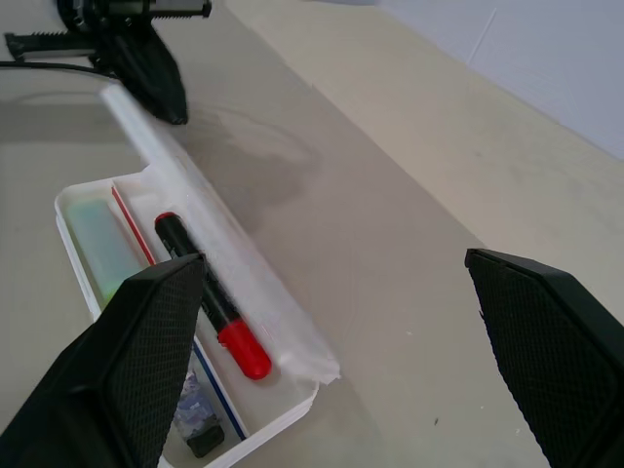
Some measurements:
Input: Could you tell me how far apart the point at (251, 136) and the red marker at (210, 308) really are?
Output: ~20.8 centimeters.
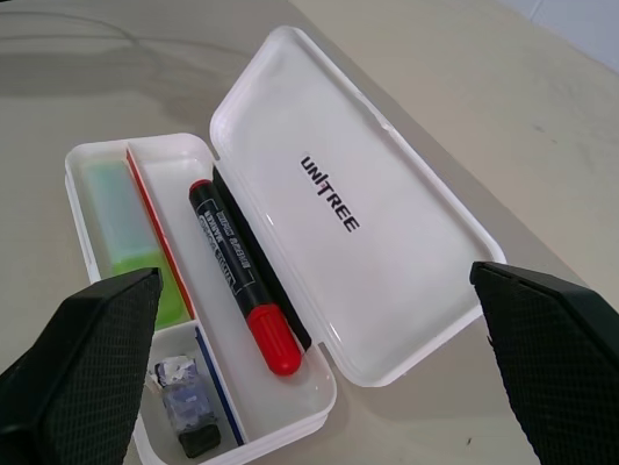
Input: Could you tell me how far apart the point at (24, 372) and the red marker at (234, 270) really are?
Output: ~17.7 centimeters.
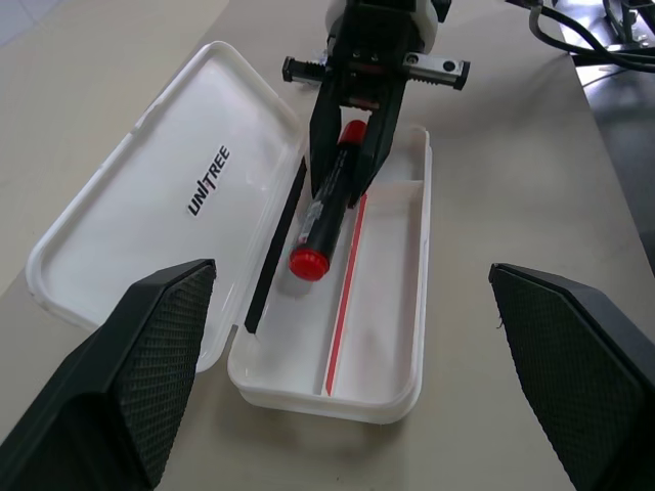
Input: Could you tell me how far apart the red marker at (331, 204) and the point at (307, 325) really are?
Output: ~6.3 centimeters.
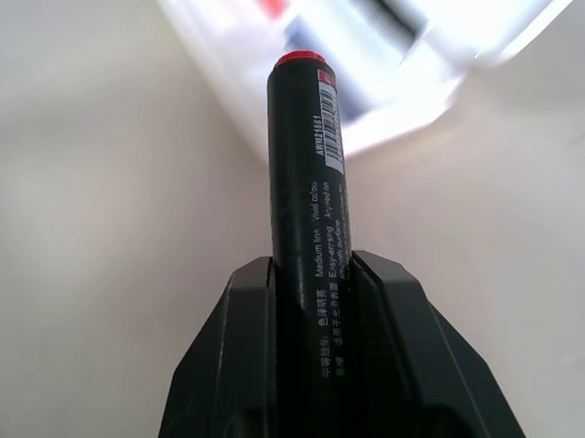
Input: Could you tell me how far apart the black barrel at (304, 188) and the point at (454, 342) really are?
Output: ~4.3 centimeters.
